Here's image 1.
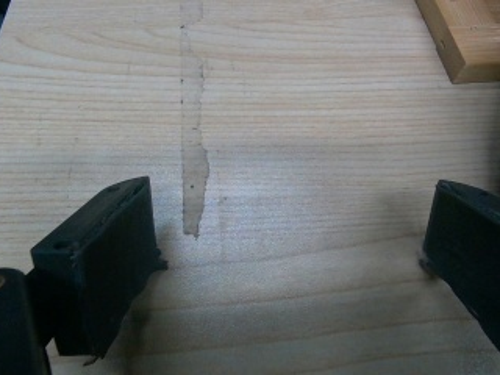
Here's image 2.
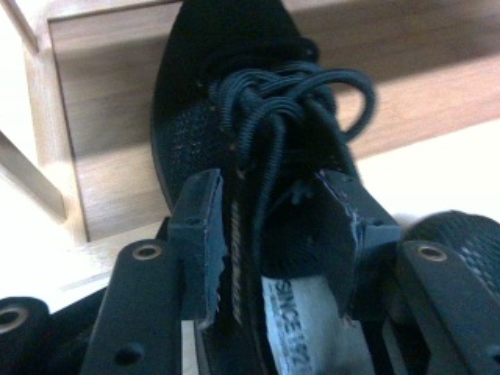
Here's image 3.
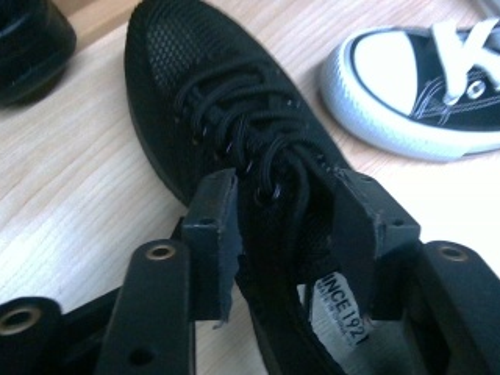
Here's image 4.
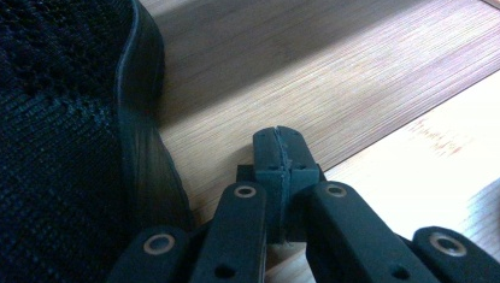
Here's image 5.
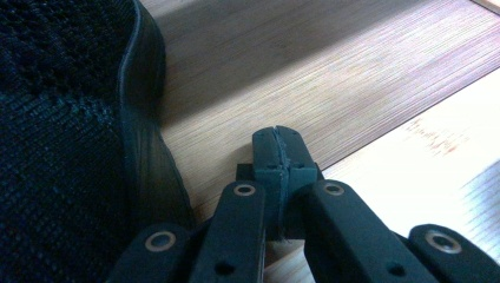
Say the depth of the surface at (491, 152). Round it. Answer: 4 inches
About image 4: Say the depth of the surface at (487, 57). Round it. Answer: 5 inches
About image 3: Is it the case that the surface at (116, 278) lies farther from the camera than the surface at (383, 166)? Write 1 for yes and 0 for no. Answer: 0
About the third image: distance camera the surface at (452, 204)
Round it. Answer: 9 inches
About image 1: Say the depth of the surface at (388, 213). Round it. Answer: 4 inches
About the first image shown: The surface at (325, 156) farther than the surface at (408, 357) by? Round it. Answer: 1 inch
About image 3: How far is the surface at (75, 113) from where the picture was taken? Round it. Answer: 9 inches
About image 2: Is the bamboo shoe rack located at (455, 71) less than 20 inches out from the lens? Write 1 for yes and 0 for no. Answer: 1
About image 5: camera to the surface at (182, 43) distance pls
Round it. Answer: 6 inches
